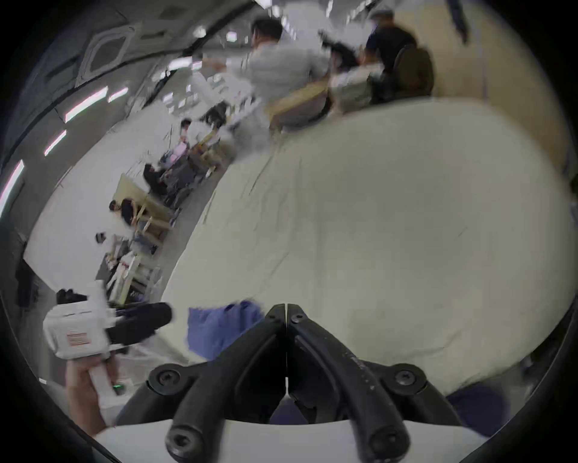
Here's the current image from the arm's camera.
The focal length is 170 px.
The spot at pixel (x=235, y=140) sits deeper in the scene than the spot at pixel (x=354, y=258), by 313cm.
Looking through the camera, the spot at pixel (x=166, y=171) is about 285cm away.
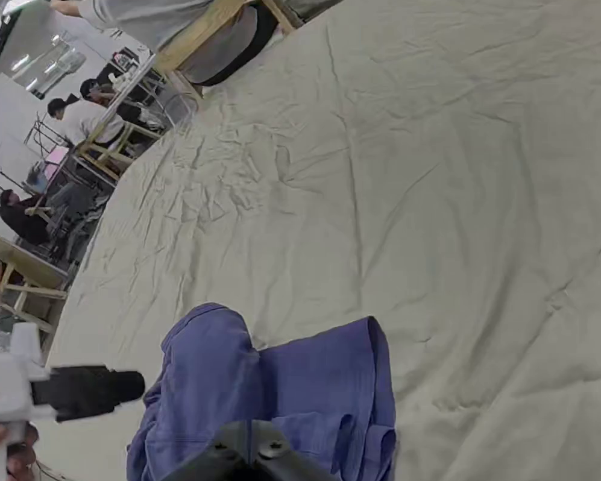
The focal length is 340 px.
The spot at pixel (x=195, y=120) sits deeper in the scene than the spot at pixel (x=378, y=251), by 70cm.
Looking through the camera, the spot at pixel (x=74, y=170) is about 343cm away.
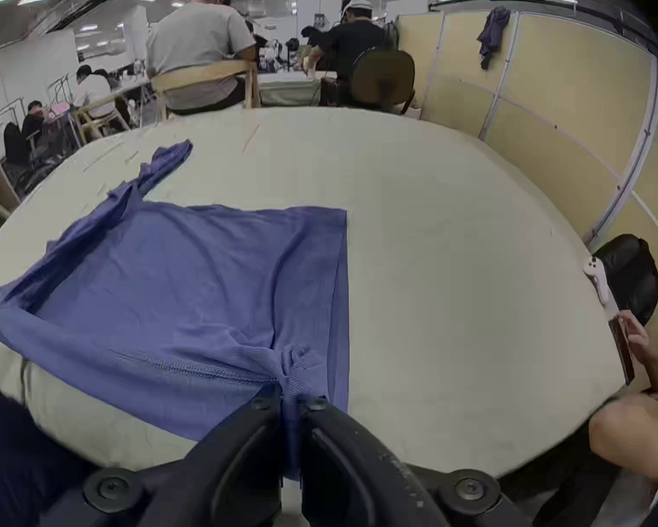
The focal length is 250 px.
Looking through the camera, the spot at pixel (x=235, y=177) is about 44cm away.
